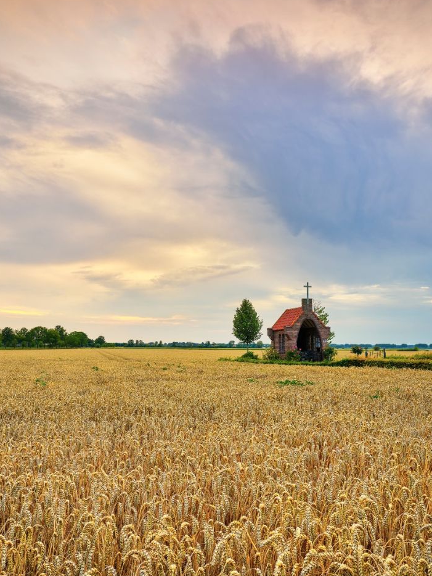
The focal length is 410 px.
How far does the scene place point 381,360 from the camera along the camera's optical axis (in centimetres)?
3611

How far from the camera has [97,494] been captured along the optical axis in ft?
14.3

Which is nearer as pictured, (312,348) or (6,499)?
(6,499)

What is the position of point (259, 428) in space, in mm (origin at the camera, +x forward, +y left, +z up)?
(8878, -928, -3045)

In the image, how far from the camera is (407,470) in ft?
18.1

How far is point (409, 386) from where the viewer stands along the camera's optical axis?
57.7 feet

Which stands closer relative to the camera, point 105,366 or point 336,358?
point 105,366

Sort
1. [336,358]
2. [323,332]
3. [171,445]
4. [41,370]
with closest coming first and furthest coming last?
[171,445], [41,370], [323,332], [336,358]

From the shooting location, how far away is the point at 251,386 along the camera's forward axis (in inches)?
685

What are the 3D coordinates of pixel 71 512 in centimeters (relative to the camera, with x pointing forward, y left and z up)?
(453, 158, -246)

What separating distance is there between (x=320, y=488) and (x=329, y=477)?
0.77 meters

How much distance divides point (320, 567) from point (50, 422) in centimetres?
744

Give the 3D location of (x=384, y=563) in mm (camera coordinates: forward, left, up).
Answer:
(2809, -1134, -1859)

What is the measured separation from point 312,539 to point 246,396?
972cm

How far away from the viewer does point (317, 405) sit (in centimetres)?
1225

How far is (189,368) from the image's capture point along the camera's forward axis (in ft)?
96.7

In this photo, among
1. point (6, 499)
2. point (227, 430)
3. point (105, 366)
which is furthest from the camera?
point (105, 366)

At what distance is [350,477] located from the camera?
5393mm

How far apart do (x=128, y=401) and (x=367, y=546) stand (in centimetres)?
930

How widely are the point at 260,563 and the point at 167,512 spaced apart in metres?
1.36

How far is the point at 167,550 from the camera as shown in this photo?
3197 millimetres

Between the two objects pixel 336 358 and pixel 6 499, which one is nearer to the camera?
pixel 6 499

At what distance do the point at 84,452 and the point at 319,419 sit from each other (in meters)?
5.68
